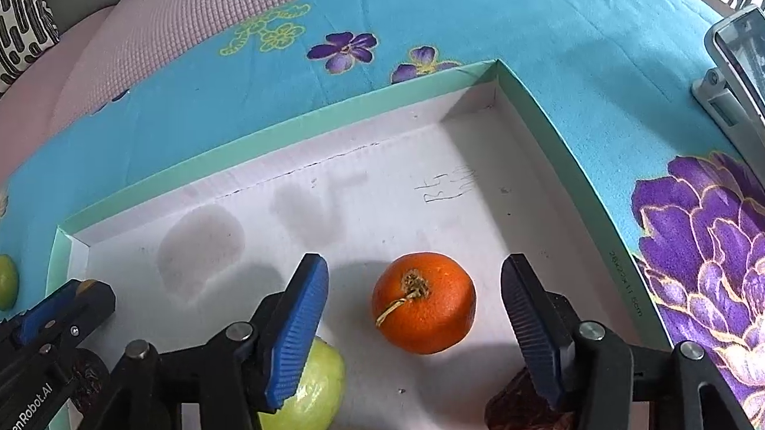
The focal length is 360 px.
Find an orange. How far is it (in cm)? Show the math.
Location: (424, 296)
Edge pixels: (371, 303), (475, 303)
Size in pixels = 475 - 371 = 104 px
Real size ≈ 3.2 cm
Depth = focal length · real size / size in pixels = 360 · 3.2 / 104 = 11.1 cm
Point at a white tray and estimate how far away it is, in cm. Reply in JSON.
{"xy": [450, 174], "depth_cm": 16.2}
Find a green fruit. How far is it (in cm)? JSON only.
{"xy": [310, 411], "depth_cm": 8.9}
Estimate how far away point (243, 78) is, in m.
0.227
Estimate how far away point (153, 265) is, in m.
0.154
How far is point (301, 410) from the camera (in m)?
0.088
